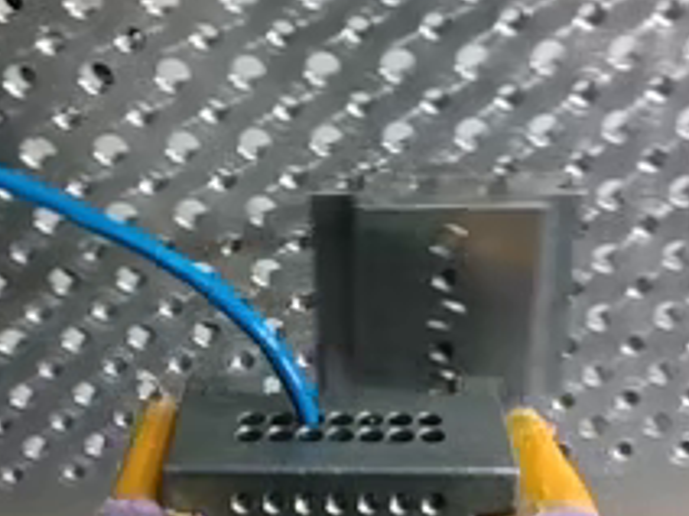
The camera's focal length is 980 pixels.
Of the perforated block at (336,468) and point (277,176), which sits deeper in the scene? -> It would be point (277,176).
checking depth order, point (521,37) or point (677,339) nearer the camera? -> That would be point (521,37).
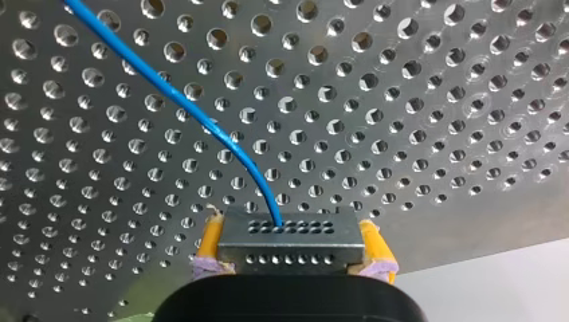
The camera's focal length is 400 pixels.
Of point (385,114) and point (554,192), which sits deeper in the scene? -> It would be point (554,192).
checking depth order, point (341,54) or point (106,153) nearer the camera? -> That would be point (341,54).
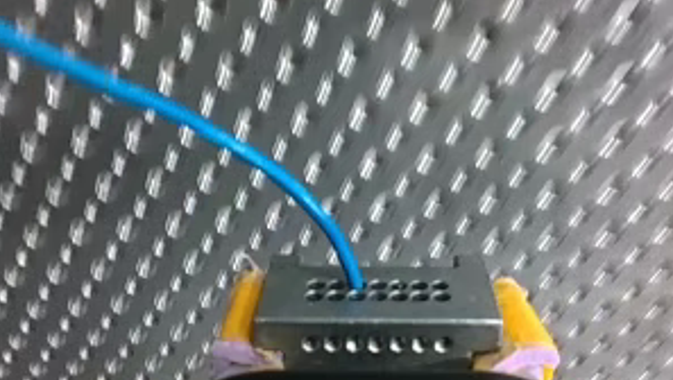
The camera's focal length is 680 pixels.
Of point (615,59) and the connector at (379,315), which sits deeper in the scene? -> It would be point (615,59).
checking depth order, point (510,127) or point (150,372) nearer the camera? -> That would be point (510,127).
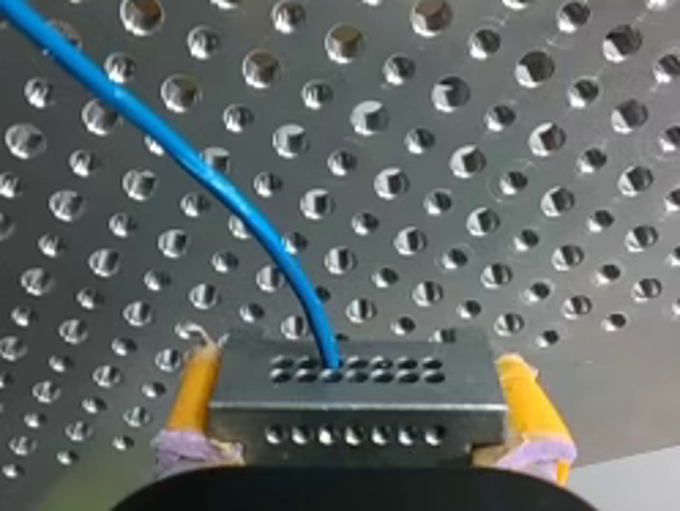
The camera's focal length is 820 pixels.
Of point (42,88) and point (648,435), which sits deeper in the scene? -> It would be point (648,435).
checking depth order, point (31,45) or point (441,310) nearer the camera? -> That would be point (31,45).
